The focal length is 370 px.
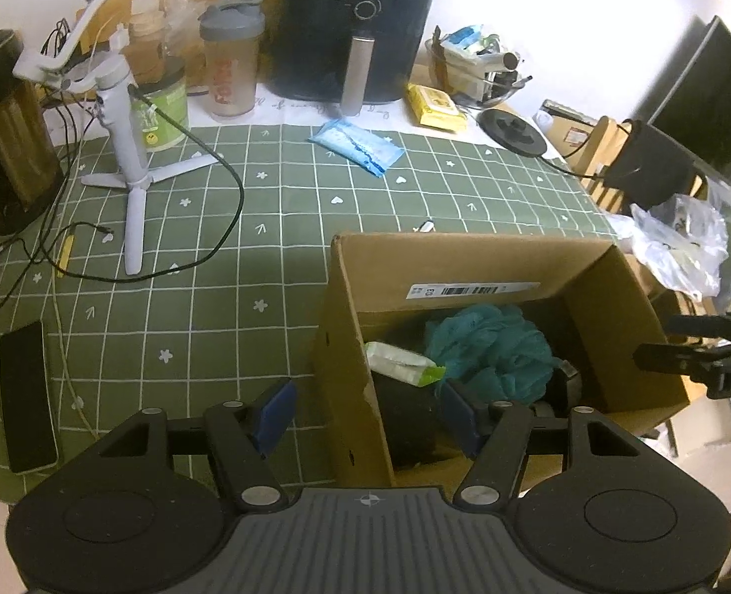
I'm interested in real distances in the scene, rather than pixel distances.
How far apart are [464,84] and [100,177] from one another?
64.6cm

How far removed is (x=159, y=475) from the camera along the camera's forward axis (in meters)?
0.06

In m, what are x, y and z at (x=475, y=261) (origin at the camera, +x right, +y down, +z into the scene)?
(0.079, -0.026, 0.257)

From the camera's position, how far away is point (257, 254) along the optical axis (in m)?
0.39

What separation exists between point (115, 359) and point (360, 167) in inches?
15.52

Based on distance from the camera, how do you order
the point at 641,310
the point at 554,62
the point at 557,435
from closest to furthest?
the point at 557,435
the point at 641,310
the point at 554,62

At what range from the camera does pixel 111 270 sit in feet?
1.12

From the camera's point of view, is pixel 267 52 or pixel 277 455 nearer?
pixel 277 455

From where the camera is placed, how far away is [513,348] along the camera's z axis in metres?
0.26

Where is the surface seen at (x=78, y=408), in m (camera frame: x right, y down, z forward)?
(-0.275, 0.106, 0.263)

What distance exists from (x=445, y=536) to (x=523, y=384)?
0.23 metres

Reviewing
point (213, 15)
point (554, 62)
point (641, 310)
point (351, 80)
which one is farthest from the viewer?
point (554, 62)

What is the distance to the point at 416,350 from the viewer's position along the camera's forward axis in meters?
0.31

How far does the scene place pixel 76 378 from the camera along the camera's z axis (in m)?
0.28

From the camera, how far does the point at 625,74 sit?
824mm

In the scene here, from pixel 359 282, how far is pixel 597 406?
0.26m

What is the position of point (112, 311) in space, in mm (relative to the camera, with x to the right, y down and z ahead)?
(-263, 15, 321)

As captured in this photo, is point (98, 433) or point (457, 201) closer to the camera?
point (98, 433)

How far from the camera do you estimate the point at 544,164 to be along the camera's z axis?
2.088 feet

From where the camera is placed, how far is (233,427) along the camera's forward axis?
8.6cm

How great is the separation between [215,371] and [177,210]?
0.697 feet

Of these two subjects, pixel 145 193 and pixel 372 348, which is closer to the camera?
pixel 372 348

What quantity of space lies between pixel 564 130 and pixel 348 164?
0.91 meters
